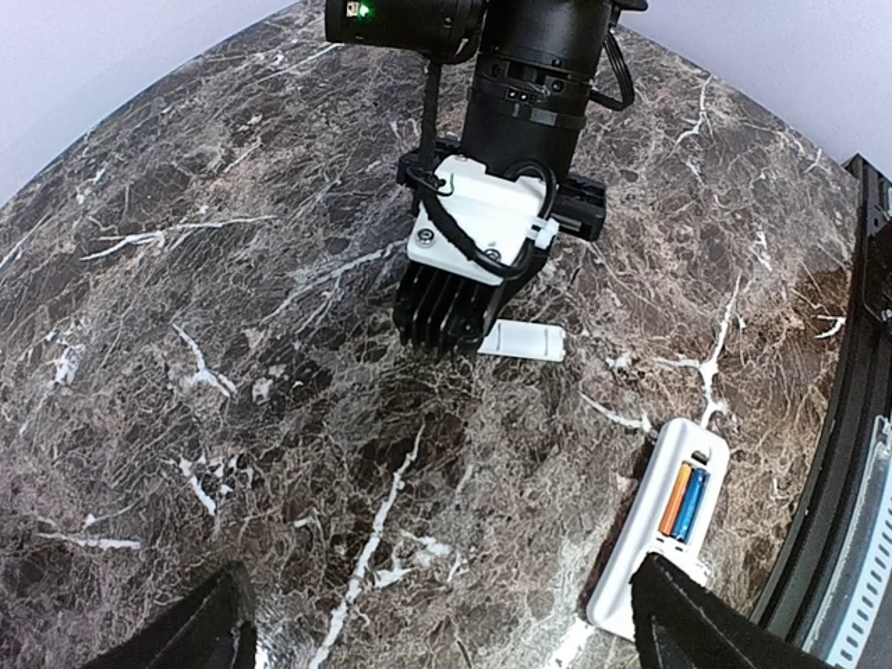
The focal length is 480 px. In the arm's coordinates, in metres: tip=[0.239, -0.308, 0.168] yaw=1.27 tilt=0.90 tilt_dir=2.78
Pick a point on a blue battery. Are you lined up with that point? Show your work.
Blue battery: pixel (698, 480)
Where the gripper would land, going straight down: (424, 575)
Offset right in the picture ~ 0.158 m
Offset up in the picture ~ 0.041 m
Picture right, in the arm's axes = (cos(yaw), sin(yaw)) = (cos(1.27), sin(1.27)) = (0.296, 0.955)
Picture up, in the arm's axes = (-sin(yaw), cos(yaw)) = (-0.955, 0.296)
Move = offset right * picture right + offset up * picture up = 0.158 * (0.296, 0.955) + 0.041 * (-0.955, 0.296) = (0.008, 0.163) m
New position = tip + move = (0.239, -0.308) + (0.008, 0.163) = (0.247, -0.145) m
Length of the move = sqrt(0.008**2 + 0.163**2) = 0.163 m
Lined up (within 0.02 m)? 0.163 >= 0.02, so no
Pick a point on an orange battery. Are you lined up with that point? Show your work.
Orange battery: pixel (673, 508)
Where the gripper would land, going straight down: (424, 575)
Offset right in the picture ~ 0.138 m
Offset up in the picture ~ 0.026 m
Picture right, in the arm's axes = (cos(yaw), sin(yaw)) = (cos(1.27), sin(1.27)) = (0.296, 0.955)
Picture up, in the arm's axes = (-sin(yaw), cos(yaw)) = (-0.955, 0.296)
Move = offset right * picture right + offset up * picture up = 0.138 * (0.296, 0.955) + 0.026 * (-0.955, 0.296) = (0.016, 0.139) m
New position = tip + move = (0.239, -0.308) + (0.016, 0.139) = (0.255, -0.169) m
Length of the move = sqrt(0.016**2 + 0.139**2) = 0.140 m
Lined up (within 0.02 m)? 0.140 >= 0.02, so no
